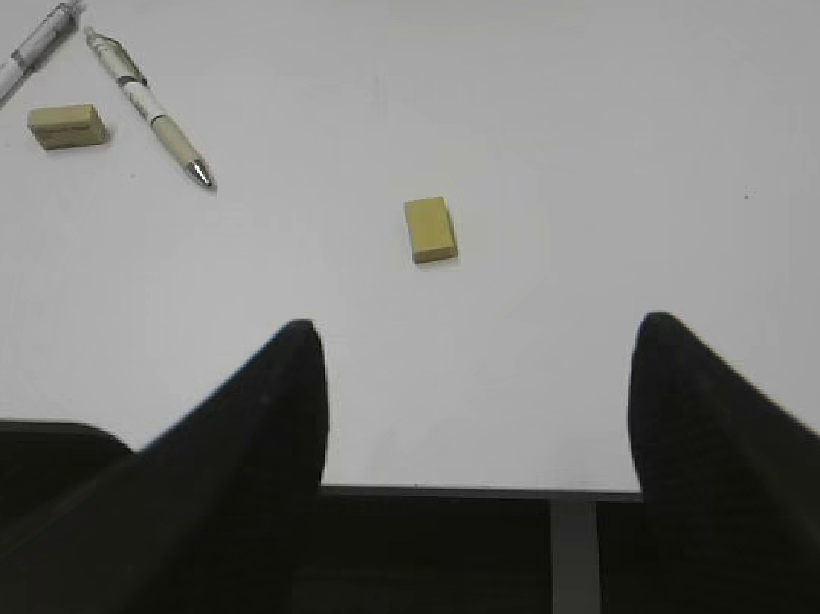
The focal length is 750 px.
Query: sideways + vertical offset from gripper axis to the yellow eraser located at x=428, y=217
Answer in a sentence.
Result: The alignment correction needed for the yellow eraser located at x=428, y=217 in the gripper's own frame is 2.4 cm left and 8.4 cm down.
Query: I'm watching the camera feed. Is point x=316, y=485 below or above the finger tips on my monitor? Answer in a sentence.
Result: Point x=316, y=485 appears below the finger tips in the photo.
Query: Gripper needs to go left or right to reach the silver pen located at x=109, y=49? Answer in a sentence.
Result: Relative to my fingers, the silver pen located at x=109, y=49 is on my left.
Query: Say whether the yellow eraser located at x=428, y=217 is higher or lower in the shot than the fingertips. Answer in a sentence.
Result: The yellow eraser located at x=428, y=217 is higher in the shot.
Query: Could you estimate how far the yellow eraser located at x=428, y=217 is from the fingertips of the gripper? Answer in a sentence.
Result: The distance from the fingertips to the yellow eraser located at x=428, y=217 is 26.4 cm.
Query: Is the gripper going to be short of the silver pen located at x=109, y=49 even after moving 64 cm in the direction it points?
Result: No
